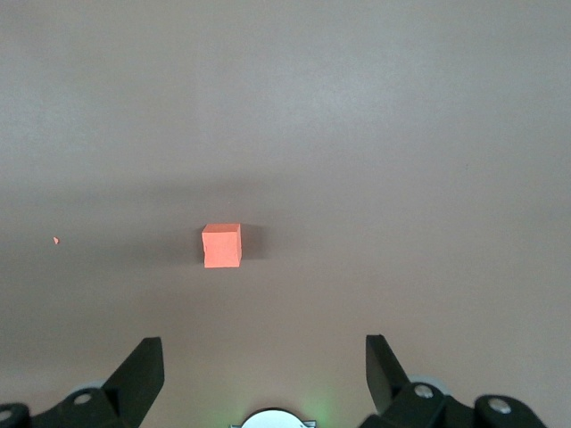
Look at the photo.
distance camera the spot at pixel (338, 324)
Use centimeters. approx. 69.0 centimeters
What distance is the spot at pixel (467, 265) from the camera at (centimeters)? approx. 66.1 centimeters
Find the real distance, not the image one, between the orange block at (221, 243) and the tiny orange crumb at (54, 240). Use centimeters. approx. 32.7 centimeters
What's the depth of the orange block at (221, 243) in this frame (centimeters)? approx. 57.7 centimeters
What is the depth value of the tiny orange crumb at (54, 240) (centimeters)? approx. 63.4 centimeters
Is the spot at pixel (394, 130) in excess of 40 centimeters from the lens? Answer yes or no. yes
